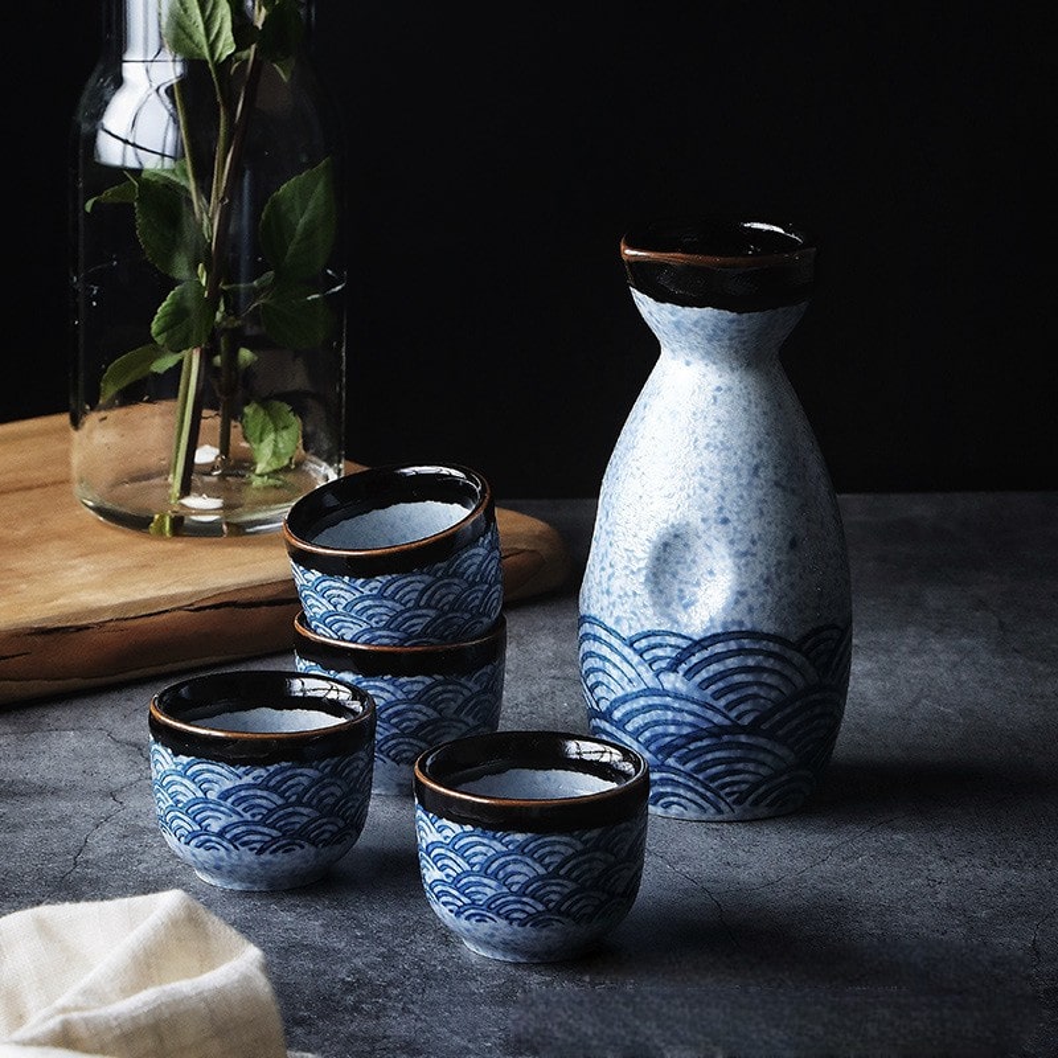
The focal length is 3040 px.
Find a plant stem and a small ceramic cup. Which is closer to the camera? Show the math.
Plant stem: pixel (213, 283), depth ≈ 89.5 cm
Small ceramic cup: pixel (530, 840), depth ≈ 66.3 cm
Comparison: 66.3 < 89.5
Closer: small ceramic cup
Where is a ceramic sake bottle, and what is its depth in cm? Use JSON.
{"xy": [717, 537], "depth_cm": 73.7}
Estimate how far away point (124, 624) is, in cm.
85.2
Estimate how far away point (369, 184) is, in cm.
108.1
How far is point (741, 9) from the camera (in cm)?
105.9
